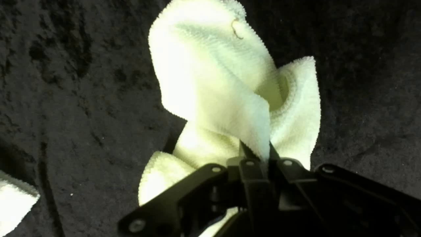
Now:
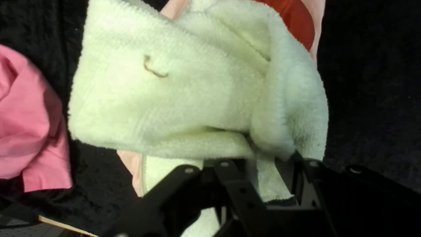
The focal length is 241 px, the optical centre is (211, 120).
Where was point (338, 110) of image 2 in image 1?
out of view
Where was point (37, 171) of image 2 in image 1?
out of view
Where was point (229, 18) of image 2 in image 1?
out of view
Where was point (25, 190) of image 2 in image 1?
out of view
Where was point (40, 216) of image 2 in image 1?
out of view
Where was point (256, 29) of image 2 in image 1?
out of view
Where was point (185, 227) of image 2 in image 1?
on the gripper
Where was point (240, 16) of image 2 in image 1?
out of view
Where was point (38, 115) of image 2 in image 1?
out of view
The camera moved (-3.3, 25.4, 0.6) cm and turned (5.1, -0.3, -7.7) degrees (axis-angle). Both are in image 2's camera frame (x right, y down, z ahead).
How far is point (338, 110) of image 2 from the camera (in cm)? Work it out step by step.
In image 1: out of view, so can't triangulate
Estimated depth ≈ 27.0 cm
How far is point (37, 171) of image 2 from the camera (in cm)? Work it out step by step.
In image 1: out of view, so can't triangulate
Estimated depth ≈ 31.0 cm
